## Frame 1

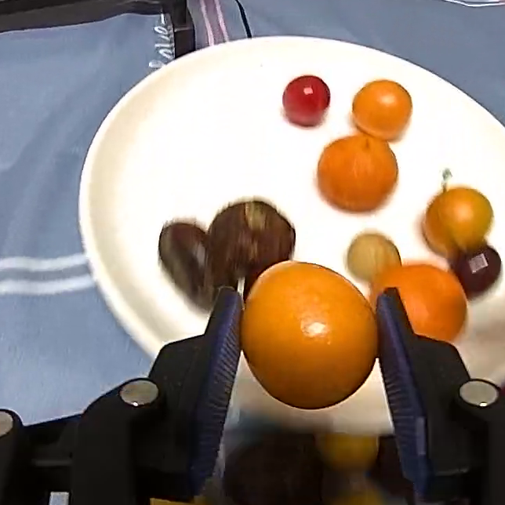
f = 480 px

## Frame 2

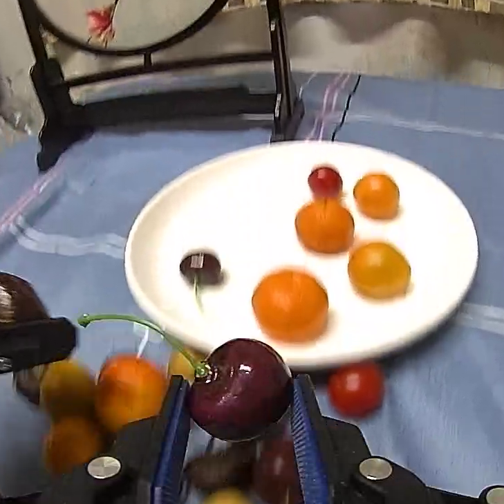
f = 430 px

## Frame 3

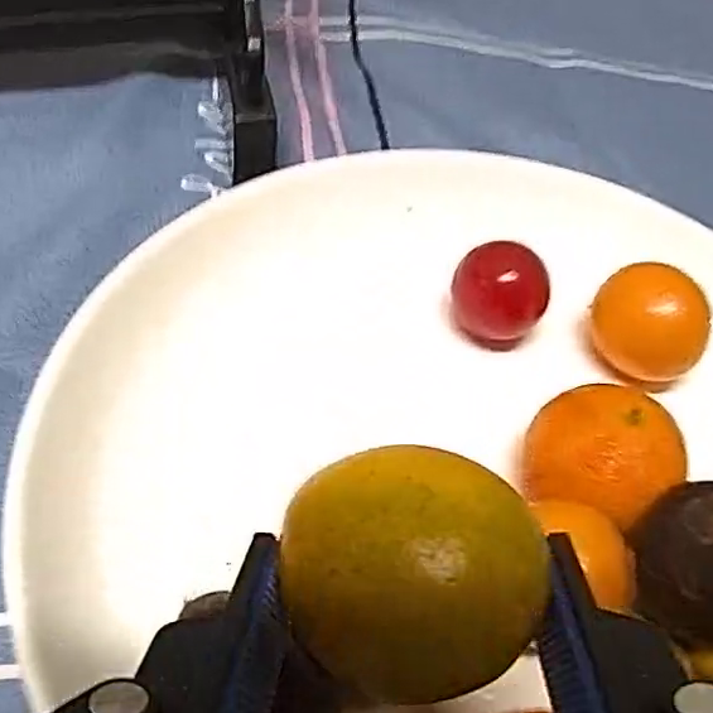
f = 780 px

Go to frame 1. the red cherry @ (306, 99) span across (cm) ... 3
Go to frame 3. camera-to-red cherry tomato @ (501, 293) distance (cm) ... 22
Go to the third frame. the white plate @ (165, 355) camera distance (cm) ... 20
